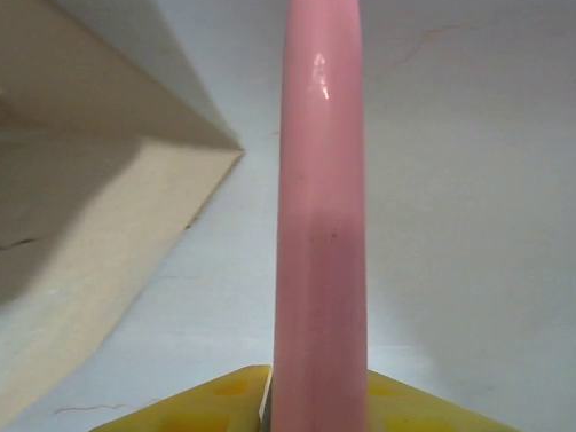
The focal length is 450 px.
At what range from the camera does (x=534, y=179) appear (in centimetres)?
20.0

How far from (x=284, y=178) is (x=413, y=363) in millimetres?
180

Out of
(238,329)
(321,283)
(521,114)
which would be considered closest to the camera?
(321,283)

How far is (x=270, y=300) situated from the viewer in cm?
22.2

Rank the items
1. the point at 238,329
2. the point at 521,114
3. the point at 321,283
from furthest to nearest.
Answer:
1. the point at 238,329
2. the point at 521,114
3. the point at 321,283

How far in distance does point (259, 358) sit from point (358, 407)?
6.82 inches

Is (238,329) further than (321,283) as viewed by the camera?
Yes

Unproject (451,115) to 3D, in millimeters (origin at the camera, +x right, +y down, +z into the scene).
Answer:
(74, -45, 201)

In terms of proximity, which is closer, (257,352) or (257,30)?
(257,30)

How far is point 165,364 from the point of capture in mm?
233

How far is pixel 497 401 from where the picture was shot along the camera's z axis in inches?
8.50

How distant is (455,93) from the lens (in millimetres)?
200

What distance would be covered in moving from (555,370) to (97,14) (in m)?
0.28

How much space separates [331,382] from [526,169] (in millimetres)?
179

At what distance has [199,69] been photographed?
0.21 meters

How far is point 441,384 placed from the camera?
21.8 cm

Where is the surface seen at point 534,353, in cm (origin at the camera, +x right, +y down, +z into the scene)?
(11.9, 6.7, 21.1)

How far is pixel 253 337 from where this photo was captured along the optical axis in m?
0.23

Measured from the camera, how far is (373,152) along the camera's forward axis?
207 millimetres

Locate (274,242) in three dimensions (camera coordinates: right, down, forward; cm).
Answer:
(-0.6, 1.3, 21.8)

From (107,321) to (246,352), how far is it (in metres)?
0.07

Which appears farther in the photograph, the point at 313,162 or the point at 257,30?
the point at 257,30

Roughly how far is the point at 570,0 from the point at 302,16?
17.8 centimetres
